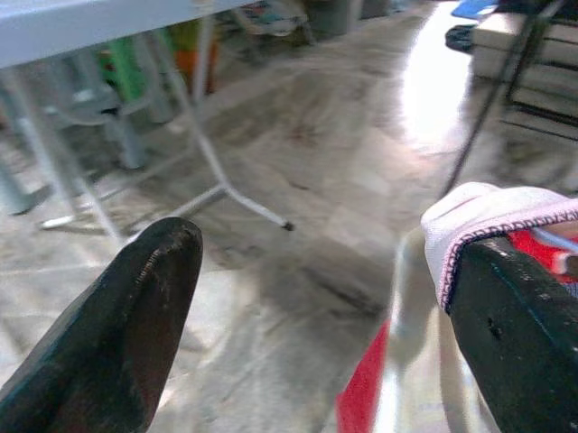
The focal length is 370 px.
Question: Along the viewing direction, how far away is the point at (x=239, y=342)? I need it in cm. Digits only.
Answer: 88.3

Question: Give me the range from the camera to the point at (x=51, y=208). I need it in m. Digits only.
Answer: 1.162

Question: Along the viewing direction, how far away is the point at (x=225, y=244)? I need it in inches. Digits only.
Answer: 42.7

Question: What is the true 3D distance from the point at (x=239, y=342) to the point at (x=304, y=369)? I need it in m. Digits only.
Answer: 0.167

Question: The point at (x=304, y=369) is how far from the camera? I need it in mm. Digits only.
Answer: 844

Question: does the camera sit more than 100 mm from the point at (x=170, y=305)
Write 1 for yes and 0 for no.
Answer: 0

